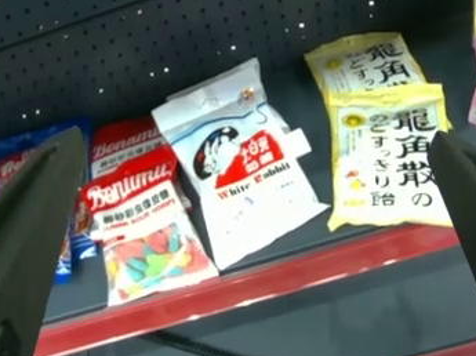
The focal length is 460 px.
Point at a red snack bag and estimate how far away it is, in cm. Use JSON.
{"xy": [157, 261], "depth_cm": 49.9}
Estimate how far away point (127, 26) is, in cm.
55.6
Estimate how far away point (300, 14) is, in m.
0.58
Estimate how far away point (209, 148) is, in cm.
53.0
